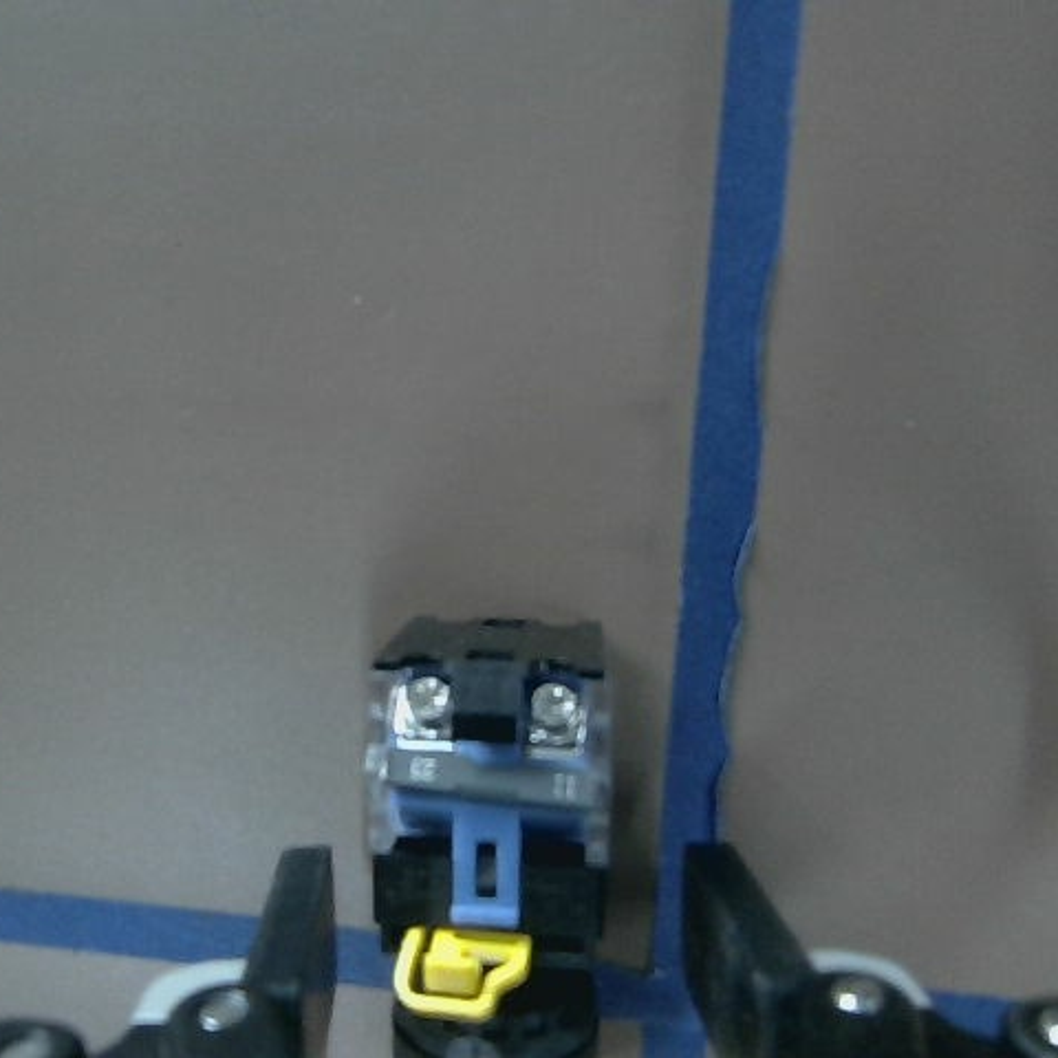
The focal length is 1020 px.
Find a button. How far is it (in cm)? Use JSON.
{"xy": [492, 772], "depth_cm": 12.5}
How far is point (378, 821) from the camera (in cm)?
13.0
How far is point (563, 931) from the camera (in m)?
0.126
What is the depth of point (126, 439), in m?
0.164
